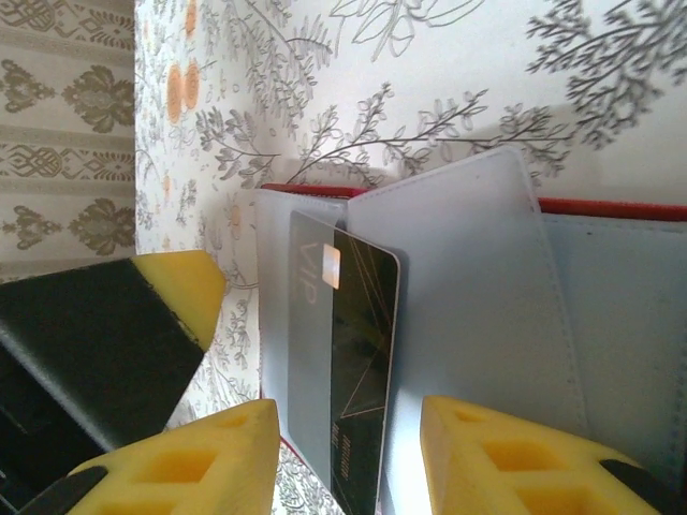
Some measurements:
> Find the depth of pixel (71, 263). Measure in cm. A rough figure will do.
48
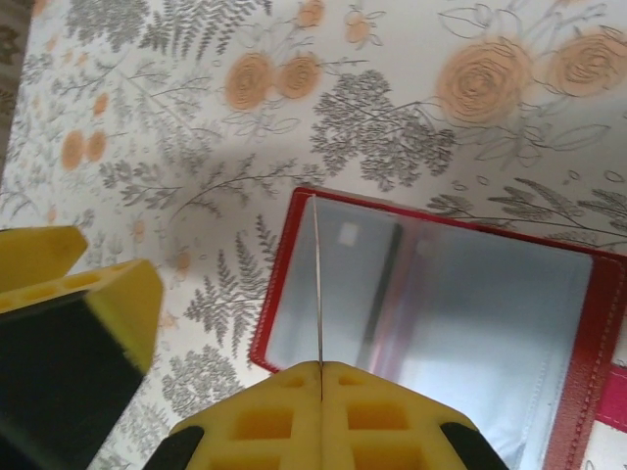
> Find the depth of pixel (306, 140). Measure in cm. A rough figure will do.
22
